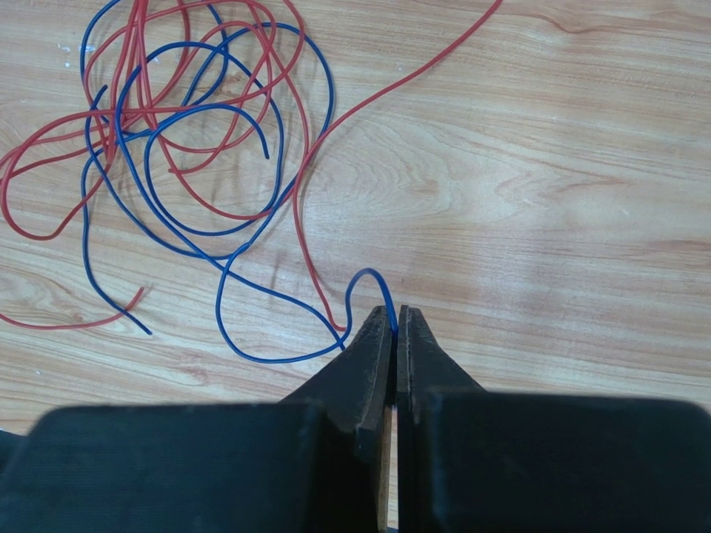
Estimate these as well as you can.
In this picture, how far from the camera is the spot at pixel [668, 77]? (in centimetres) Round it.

The depth is 19 cm.

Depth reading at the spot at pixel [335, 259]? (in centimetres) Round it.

The camera is 23 cm from the spot at pixel [335, 259].

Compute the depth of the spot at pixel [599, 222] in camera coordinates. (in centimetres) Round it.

The camera is 20 cm from the spot at pixel [599, 222].

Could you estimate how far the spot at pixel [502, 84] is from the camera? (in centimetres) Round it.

The camera is 21 cm from the spot at pixel [502, 84].

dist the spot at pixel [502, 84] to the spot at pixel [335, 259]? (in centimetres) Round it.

Estimated: 11 cm.

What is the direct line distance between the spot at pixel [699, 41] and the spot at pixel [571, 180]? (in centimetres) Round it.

Somewhere around 8 cm.

